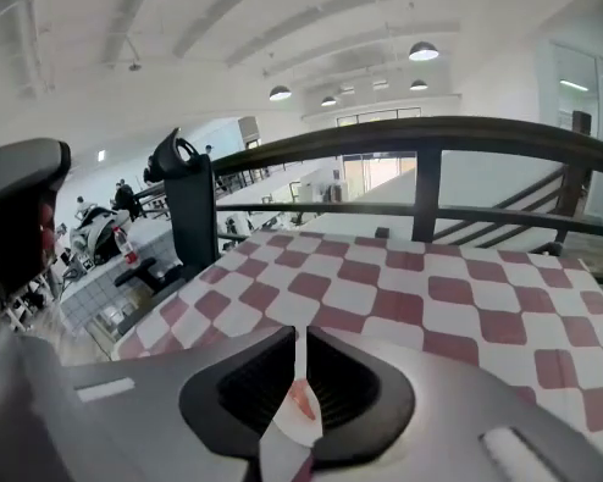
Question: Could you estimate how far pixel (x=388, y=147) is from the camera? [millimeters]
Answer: Around 386 mm.

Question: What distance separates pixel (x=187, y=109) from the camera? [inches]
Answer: Pixel (x=187, y=109) sits about 120.0 in away.

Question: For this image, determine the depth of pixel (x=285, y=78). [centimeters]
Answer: About 417.7 cm.

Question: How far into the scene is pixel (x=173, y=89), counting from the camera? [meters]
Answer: It's 2.656 m away.

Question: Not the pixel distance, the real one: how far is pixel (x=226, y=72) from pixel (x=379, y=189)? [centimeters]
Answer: Estimated: 450.9 cm.

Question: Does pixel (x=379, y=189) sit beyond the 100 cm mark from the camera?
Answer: Yes.

